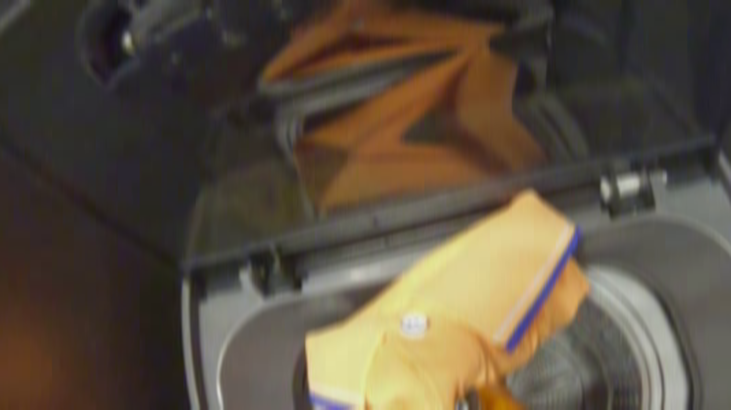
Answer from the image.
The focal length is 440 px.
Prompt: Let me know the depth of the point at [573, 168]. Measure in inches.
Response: 8.7 inches, roughly.

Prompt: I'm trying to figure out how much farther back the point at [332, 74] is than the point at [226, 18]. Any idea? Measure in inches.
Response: Just about 1.1 inches.

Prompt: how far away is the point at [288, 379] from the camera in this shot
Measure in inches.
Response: Roughly 10.1 inches from the viewpoint.

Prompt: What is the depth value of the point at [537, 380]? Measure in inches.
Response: 8.5 inches from the camera.

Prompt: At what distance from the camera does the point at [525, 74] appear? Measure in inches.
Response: Somewhere near 6.4 inches.

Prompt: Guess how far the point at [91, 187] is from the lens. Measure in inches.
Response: 7.9 inches, roughly.

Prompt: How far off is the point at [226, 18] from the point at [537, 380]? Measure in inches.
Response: It comes to 9.8 inches.

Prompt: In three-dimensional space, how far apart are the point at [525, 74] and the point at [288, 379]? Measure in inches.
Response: Close to 9.3 inches.

